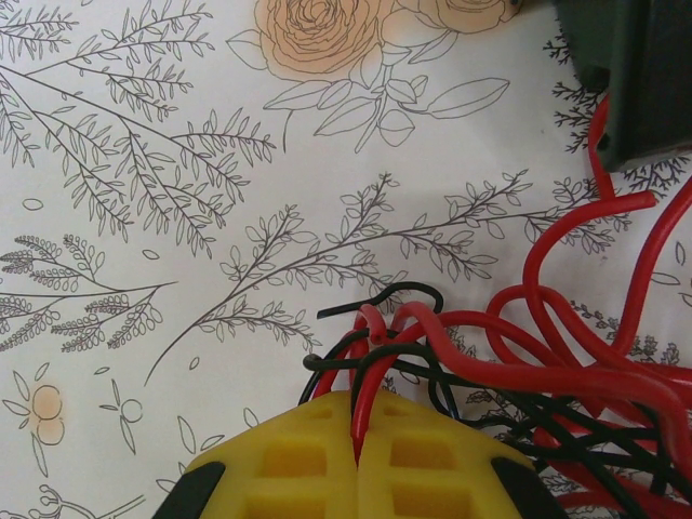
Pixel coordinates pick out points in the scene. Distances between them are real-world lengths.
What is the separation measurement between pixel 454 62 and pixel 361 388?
83mm

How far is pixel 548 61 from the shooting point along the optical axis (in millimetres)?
101

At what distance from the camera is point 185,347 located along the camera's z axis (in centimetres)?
11.5

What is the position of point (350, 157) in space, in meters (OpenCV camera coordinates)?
(0.000, -0.027, 0.110)

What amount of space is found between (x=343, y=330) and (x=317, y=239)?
2.4cm

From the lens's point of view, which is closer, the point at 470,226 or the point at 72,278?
the point at 470,226

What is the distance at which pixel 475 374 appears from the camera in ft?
0.21

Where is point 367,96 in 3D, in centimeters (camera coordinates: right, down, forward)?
(0.5, -4.3, 11.1)

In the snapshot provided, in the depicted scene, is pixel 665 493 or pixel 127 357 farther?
pixel 127 357

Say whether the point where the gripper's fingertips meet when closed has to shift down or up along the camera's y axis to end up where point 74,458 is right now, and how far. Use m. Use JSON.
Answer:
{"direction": "down", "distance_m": 0.023}

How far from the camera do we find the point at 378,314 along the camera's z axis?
3.76 inches

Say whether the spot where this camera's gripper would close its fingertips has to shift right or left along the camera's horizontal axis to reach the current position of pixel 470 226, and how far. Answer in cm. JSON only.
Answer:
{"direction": "right", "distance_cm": 2.7}

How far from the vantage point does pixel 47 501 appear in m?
0.12

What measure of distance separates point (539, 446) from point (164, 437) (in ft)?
0.31

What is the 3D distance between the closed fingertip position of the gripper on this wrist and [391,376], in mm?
13

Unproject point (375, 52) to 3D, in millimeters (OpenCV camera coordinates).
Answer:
(7, -55, 112)

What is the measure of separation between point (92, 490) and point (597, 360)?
135 millimetres

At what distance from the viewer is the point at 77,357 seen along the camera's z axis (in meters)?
0.12

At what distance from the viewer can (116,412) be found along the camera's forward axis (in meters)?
0.12

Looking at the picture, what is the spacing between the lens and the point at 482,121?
0.340 ft

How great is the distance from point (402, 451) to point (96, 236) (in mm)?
108

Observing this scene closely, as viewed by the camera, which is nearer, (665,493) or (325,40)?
(665,493)

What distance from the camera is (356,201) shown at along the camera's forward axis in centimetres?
10.9

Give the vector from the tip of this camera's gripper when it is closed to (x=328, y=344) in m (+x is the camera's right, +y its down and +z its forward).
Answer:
(-0.007, -0.013, 0.013)
